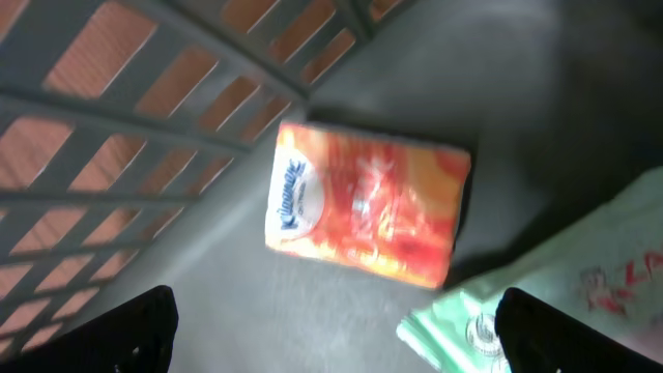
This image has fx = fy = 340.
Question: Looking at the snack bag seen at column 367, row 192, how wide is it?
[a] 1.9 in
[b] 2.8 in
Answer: [a] 1.9 in

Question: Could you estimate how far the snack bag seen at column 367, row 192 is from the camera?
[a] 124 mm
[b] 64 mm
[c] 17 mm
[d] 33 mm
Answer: [a] 124 mm

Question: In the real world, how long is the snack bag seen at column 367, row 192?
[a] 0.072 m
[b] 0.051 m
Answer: [a] 0.072 m

